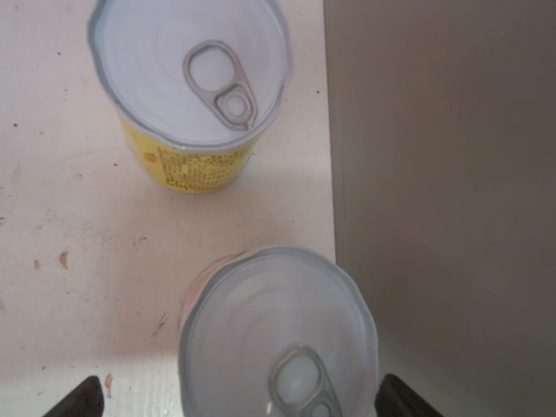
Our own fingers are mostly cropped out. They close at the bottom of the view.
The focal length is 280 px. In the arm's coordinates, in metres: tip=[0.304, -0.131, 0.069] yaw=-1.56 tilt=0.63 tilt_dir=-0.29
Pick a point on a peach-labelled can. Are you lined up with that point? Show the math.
Peach-labelled can: at (277, 361)
Going straight down, the gripper lands at: (236, 396)
Error right in the image ≈ 0.015 m
Error up in the image ≈ 0.010 m
Image right, in the arm's axes = (cos(yaw), sin(yaw)) = (cos(-1.56), sin(-1.56)) = (0.011, -1.000)
Image up, in the arm's axes = (-sin(yaw), cos(yaw)) = (1.000, 0.011)
Move = error right × image right + error up × image up = 0.015 × (0.011, -1.000) + 0.010 × (1.000, 0.011) = (0.010, -0.015) m
Target = tip + move = (0.304, -0.131) + (0.010, -0.015) = (0.314, -0.146) m
Distance to move = √(0.010² + (-0.015)²) = 0.018 m
Lined up (within 0.02 m)? 0.018 < 0.02, so yes
